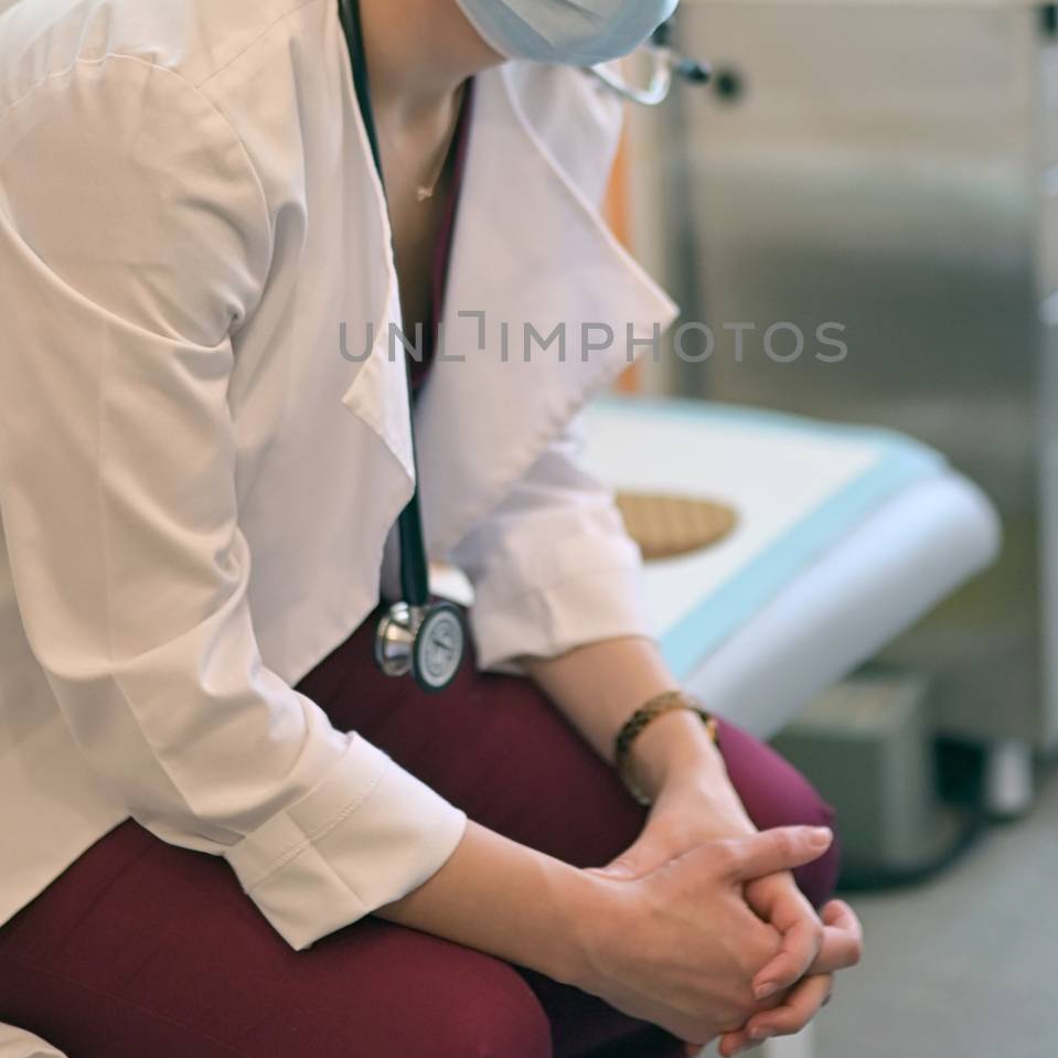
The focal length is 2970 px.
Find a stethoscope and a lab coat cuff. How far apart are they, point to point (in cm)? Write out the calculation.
Stethoscope: pixel (420, 615), depth ≈ 139.8 cm
Lab coat cuff: pixel (346, 845), depth ≈ 127.5 cm
Gap in the image plane ≈ 9.1 cm
Depth gap = 139.8 − 127.5 = 12.3 cm
Total distance = √(gap in the image plane² + depth gap²) = √(9.1² + 12.3²) = 15.3 cm
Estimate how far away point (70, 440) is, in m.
1.237
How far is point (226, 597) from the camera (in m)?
1.271
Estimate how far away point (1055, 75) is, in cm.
204.6
